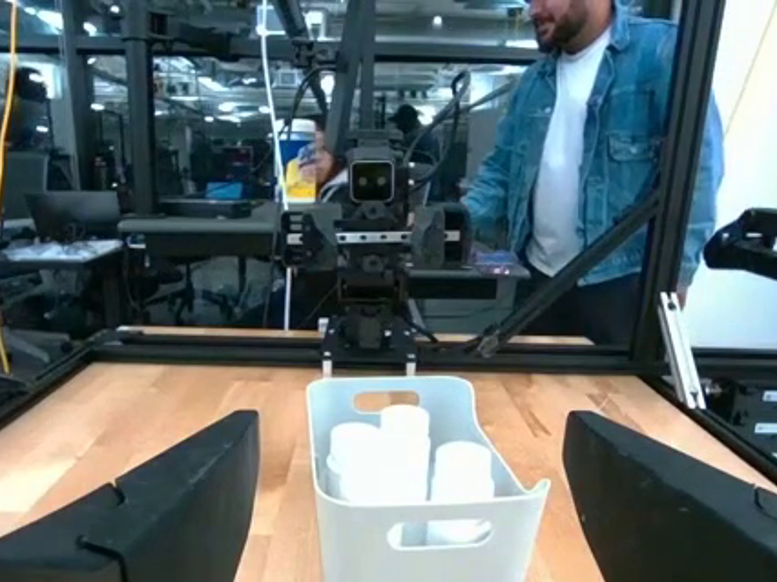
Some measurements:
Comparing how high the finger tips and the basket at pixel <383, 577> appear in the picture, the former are higher.
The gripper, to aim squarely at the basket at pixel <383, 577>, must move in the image down.
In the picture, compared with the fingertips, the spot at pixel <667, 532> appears lower.
